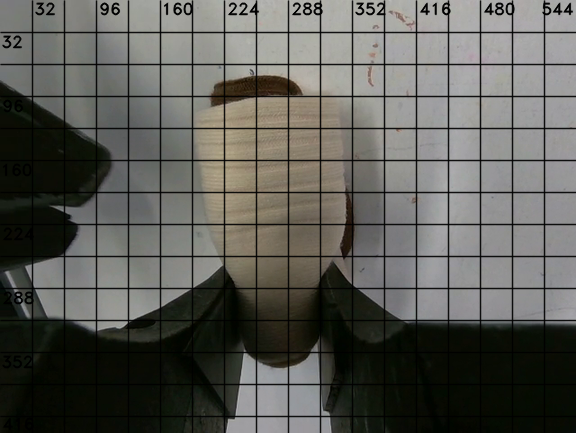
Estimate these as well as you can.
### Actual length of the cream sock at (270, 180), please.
94 millimeters

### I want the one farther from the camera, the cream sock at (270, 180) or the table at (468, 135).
The table

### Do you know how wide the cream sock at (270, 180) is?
43 millimeters

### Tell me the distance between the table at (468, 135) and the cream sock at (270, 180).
72 millimeters

